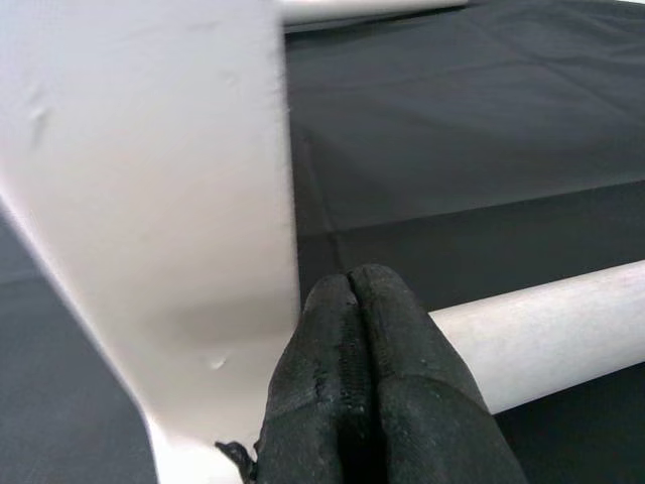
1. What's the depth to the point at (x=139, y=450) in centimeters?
16.0
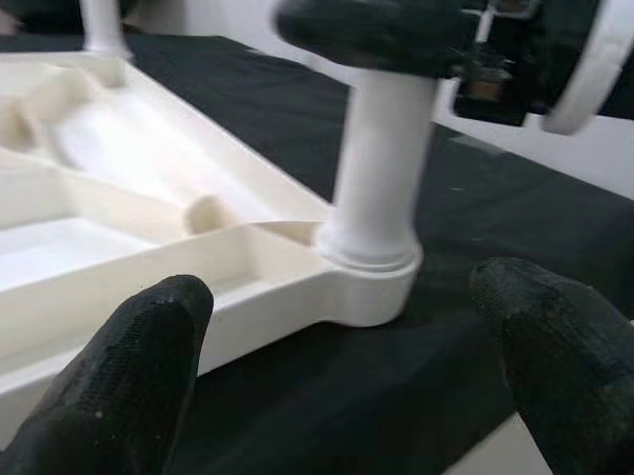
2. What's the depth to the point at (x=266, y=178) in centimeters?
31.0
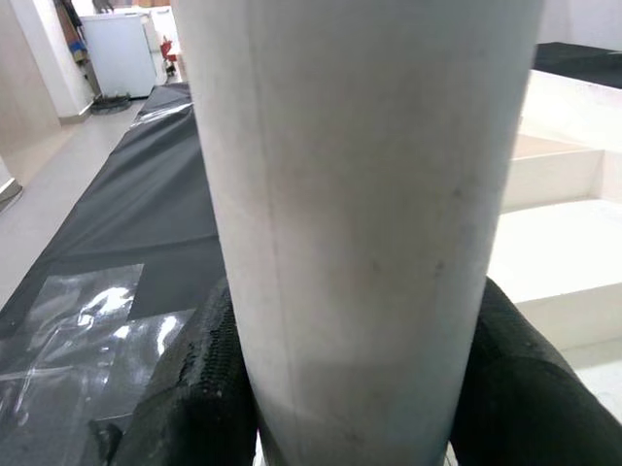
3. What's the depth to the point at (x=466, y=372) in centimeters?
6.2
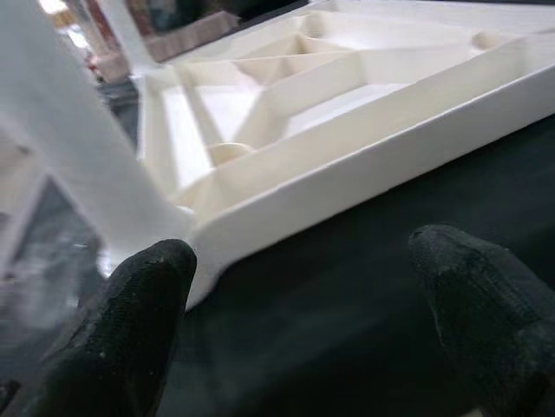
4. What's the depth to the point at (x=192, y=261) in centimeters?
9.7
